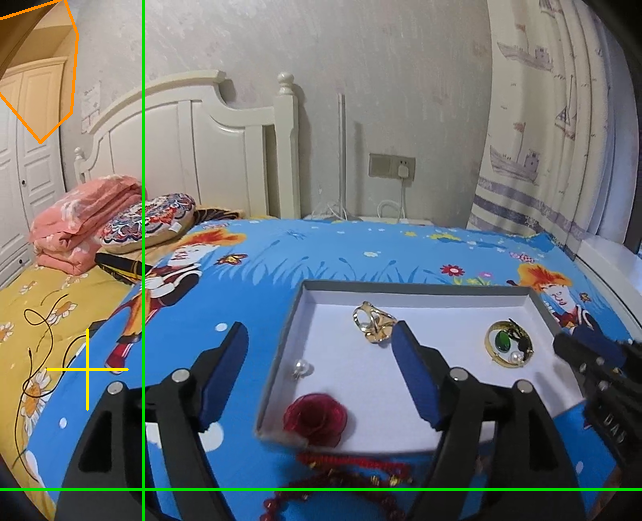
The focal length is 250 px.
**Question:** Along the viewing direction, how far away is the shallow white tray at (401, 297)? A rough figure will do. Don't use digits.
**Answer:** ten inches

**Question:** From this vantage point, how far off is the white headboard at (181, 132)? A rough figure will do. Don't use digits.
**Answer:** thirty-three inches

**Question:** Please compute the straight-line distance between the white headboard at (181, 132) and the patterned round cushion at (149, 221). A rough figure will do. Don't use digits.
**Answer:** nineteen inches

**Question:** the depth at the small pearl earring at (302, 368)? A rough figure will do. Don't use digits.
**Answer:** eight inches

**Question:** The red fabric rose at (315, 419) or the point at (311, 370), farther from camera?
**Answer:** the point at (311, 370)

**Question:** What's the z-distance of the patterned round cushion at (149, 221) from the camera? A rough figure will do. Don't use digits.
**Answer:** twenty-four inches

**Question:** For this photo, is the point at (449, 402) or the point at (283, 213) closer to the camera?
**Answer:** the point at (449, 402)

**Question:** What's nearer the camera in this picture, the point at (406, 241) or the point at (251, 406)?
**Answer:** the point at (251, 406)

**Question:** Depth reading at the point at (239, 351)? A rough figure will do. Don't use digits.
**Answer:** four inches

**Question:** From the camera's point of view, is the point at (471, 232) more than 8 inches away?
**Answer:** yes

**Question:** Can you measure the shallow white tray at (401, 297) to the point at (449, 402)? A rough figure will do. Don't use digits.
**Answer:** eight inches

